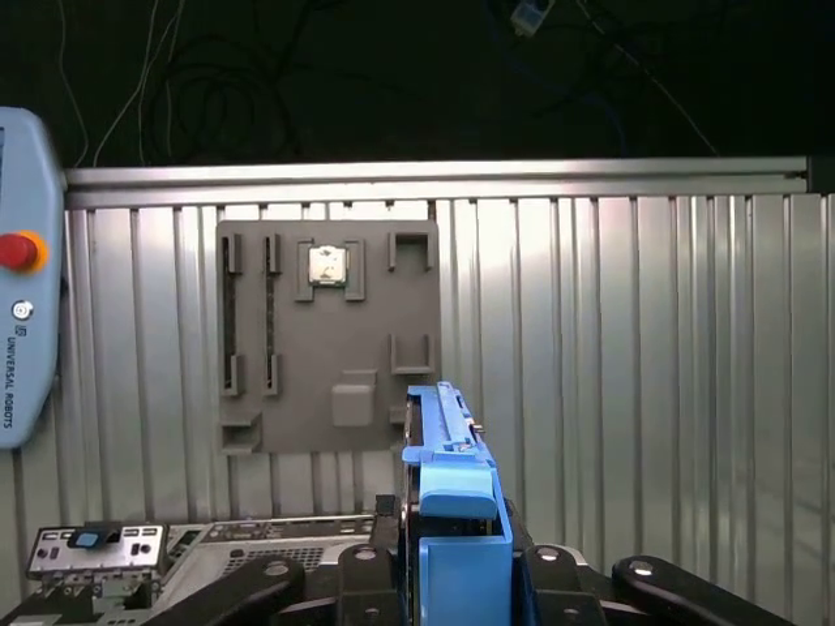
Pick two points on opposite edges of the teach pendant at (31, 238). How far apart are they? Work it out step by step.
Real size ≈ 28.0 cm
Edges: (31, 114), (31, 433)
Size in the image = 433 - 114 = 319 px
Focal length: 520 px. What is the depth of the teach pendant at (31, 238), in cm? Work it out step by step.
Distance from the camera = focal length * real size / size in the image = 520 * 28.0 / 319 = 45.6 cm
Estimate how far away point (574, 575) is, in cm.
10.3
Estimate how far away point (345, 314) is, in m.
0.486
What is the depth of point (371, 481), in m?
0.501
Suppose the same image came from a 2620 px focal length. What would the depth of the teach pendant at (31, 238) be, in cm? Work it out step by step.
Distance from the camera = focal length * real size / size in the image = 2620 * 28.0 / 319 = 230.0 cm
